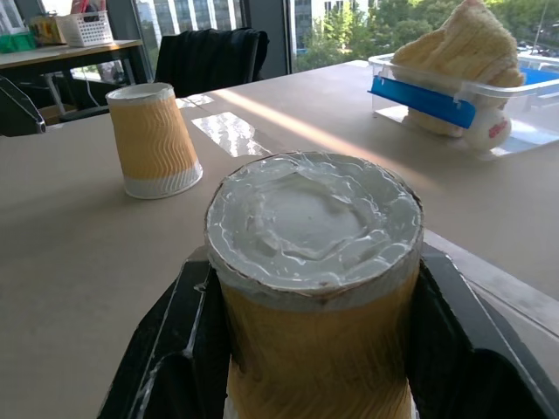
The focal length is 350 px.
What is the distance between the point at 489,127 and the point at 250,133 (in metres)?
0.260

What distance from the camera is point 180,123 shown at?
0.296m

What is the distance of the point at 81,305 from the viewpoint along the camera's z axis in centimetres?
20.5

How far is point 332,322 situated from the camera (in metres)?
0.061

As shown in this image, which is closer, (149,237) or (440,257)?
(440,257)

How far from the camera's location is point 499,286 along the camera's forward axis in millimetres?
182

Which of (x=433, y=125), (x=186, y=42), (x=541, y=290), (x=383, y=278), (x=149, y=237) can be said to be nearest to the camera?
(x=383, y=278)

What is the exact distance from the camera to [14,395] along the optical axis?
15.8 cm

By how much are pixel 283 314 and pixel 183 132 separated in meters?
0.266

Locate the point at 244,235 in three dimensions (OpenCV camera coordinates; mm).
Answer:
(-6, 5, 71)

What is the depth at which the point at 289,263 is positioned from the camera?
65 millimetres

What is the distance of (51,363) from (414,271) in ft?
0.599

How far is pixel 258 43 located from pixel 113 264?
92.6cm

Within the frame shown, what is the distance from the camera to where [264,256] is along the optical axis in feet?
0.217

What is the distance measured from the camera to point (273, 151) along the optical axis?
38.2 centimetres

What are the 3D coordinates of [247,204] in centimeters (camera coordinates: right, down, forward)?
(-0.6, -0.1, 7.8)

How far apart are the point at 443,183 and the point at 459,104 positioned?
0.331 feet

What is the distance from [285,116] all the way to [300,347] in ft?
1.474

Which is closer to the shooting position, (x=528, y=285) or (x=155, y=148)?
(x=528, y=285)

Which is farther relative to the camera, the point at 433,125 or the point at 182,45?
the point at 182,45

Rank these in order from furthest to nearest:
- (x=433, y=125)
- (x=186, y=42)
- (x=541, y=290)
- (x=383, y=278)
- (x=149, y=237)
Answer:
(x=186, y=42) > (x=433, y=125) > (x=149, y=237) > (x=541, y=290) > (x=383, y=278)

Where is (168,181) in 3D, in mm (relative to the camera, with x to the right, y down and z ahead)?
(-91, -25, 301)

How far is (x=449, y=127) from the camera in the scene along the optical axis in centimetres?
35.5
